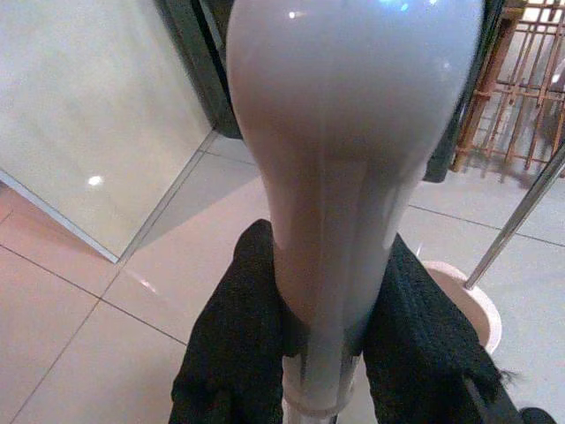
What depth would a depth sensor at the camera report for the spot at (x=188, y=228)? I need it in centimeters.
103.9 cm, roughly.

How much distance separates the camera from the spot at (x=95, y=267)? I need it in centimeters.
Depth: 102.8 cm.

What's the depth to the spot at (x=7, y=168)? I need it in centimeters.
Maybe 73.1 cm.

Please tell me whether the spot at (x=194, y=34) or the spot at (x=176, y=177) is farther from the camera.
The spot at (x=176, y=177) is deeper.

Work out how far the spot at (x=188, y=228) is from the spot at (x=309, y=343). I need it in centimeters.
About 100.9 cm, straight-line.

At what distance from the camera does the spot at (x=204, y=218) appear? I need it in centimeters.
About 104.4 cm from the camera.

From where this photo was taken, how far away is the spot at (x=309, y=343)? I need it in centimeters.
It's about 7.2 cm away.

